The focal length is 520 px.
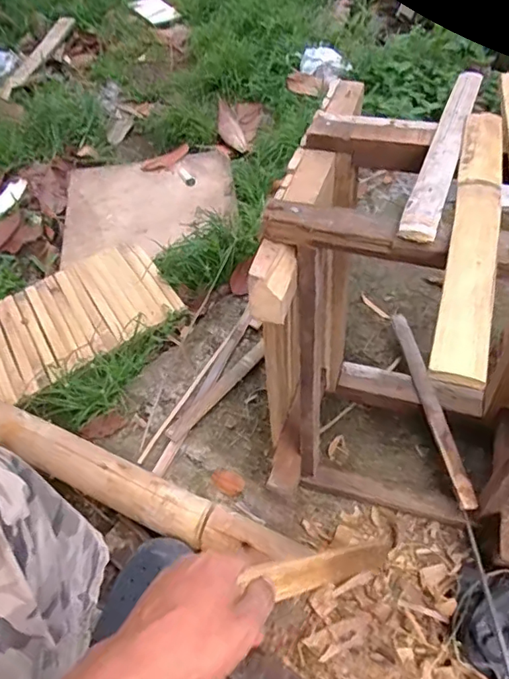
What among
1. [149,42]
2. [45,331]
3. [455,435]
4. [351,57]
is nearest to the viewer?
[455,435]

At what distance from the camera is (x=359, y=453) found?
34.33 inches

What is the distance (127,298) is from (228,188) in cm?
48.1

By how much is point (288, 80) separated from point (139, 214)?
0.691 m

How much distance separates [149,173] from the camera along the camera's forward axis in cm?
148.2

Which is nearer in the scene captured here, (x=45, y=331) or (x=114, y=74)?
(x=45, y=331)

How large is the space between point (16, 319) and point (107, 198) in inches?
18.05

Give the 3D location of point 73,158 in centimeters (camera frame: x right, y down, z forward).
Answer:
(-54.2, -54.2, 156.4)

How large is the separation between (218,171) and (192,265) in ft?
1.549

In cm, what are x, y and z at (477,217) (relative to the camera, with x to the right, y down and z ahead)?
(19.3, -10.5, 45.1)

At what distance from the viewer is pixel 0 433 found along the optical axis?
2.812 ft

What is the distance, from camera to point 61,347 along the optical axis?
1.076 meters

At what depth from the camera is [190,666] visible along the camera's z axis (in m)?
0.310

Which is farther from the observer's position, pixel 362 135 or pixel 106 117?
pixel 106 117

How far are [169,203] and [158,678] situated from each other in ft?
4.059

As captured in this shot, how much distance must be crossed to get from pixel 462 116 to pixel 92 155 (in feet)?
4.222

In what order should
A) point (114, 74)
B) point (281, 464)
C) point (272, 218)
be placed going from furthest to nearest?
point (114, 74) > point (281, 464) > point (272, 218)

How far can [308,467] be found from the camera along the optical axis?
2.625 ft

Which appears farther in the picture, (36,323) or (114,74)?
(114,74)

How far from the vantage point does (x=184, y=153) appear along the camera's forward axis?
1576 millimetres

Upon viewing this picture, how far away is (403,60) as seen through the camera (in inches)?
61.88

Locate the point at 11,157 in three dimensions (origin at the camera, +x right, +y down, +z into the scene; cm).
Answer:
(-71.5, -53.4, 153.5)

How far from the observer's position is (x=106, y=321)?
1098mm
